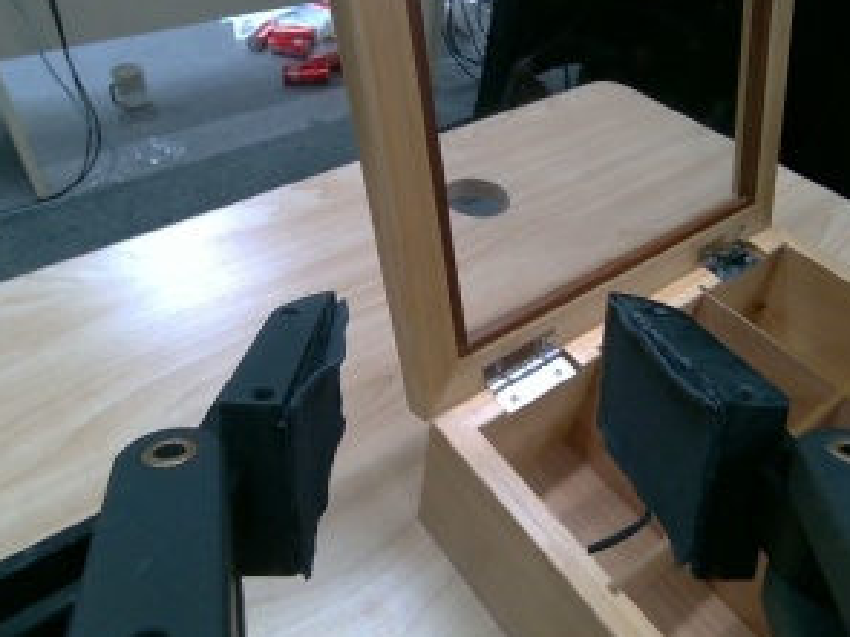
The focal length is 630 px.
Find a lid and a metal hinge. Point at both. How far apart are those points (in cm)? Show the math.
Lid: pixel (499, 266), depth ≈ 26.2 cm
Metal hinge: pixel (534, 370), depth ≈ 24.7 cm
Difference in the image plane ≈ 4.4 cm
Depth difference = 26.2 - 24.7 = 1.5 cm
Total distance = √(difference in the image plane² + depth difference²) = √(4.4² + 1.5²) = 4.6 cm
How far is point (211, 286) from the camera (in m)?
0.374
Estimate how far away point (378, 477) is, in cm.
29.1
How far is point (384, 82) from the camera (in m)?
0.179
